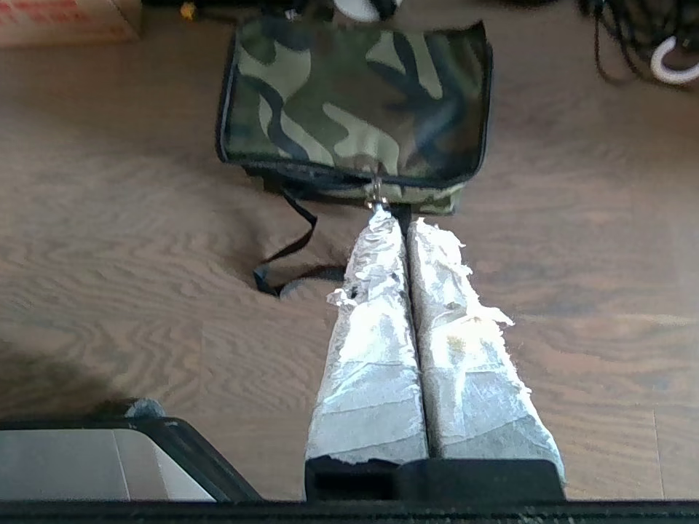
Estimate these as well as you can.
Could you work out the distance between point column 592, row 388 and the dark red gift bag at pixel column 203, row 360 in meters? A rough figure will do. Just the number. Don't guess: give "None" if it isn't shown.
None
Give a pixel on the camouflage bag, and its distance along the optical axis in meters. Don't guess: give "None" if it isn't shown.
column 354, row 102, 0.53 meters
